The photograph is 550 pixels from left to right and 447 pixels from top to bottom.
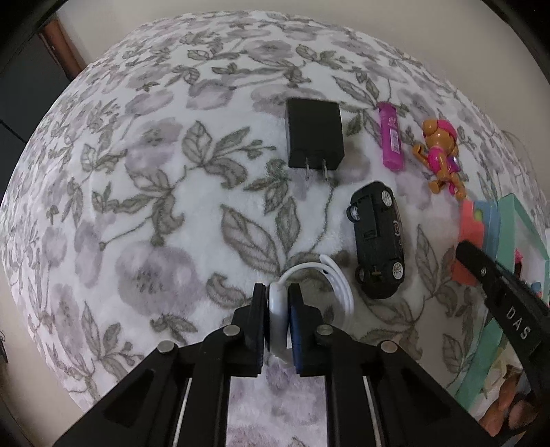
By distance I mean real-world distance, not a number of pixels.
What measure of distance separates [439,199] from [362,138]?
3.66 inches

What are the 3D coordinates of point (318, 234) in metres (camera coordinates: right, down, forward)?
(0.031, -0.002, 0.143)

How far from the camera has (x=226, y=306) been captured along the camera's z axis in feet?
0.431

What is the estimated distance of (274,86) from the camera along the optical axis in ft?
0.574

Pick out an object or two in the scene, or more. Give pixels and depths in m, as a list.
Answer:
- white smartwatch (277, 318): 0.095 m
- black toy car (377, 239): 0.120 m
- black charger plug (314, 132): 0.132 m
- floral fleece blanket (144, 193): 0.148 m
- magenta tube (391, 137): 0.151 m

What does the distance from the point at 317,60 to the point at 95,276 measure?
1.089 feet

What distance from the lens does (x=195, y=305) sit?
13.1cm

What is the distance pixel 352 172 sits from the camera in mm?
154

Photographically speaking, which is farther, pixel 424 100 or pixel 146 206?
pixel 424 100

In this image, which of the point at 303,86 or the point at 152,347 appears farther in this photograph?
the point at 303,86

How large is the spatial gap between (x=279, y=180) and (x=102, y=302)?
0.585 feet

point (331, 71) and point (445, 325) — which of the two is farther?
point (331, 71)

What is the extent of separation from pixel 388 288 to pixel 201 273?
0.120 metres

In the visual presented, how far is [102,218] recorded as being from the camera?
0.468 feet

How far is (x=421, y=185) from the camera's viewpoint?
153 millimetres

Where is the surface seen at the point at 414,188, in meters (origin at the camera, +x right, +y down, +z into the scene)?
(0.123, -0.042, 0.153)

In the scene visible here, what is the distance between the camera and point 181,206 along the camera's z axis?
145 mm

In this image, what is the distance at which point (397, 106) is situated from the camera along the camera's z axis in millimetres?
175
